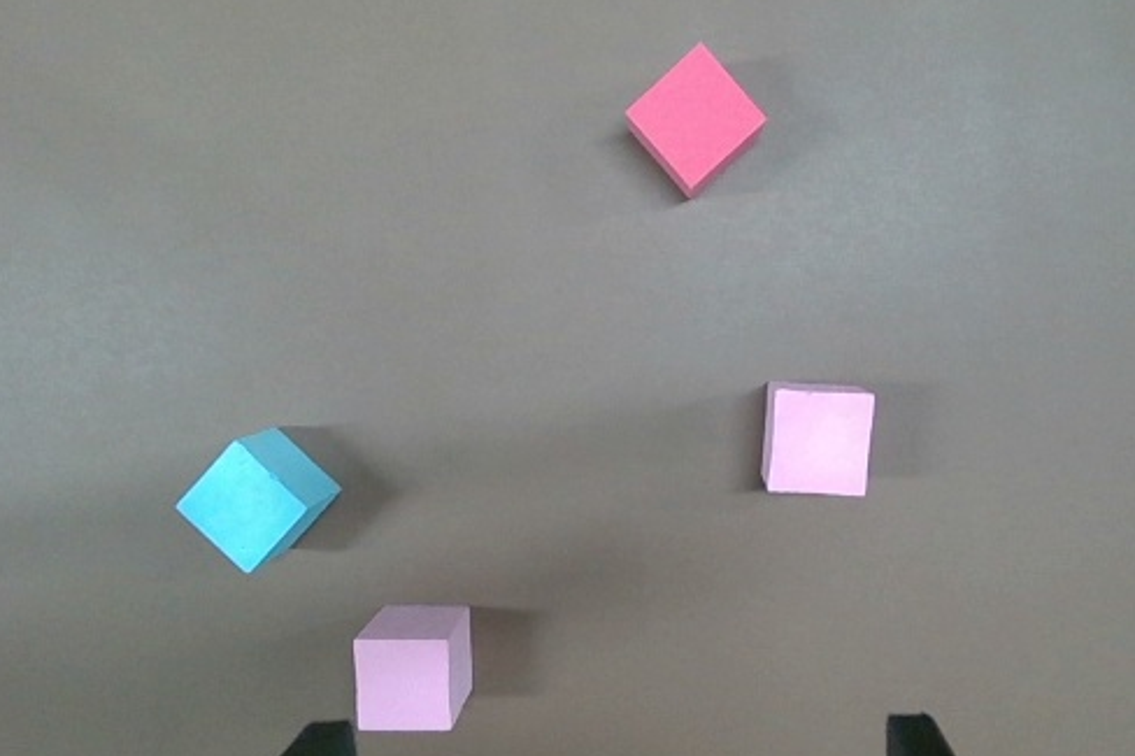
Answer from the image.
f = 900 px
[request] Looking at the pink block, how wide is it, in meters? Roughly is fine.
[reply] 0.07
